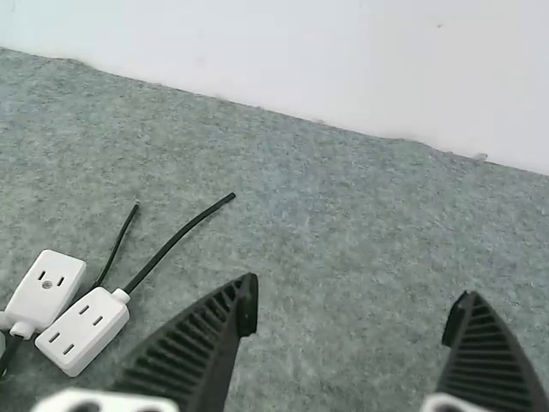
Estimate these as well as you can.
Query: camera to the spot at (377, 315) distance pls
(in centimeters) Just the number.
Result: 30.1
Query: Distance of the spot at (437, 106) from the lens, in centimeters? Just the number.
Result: 43.0
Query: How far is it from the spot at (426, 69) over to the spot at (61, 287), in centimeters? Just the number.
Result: 38.4
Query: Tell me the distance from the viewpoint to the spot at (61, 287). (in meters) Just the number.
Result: 0.255
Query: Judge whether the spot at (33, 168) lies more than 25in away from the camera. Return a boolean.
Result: false
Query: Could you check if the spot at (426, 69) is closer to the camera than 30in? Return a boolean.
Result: true
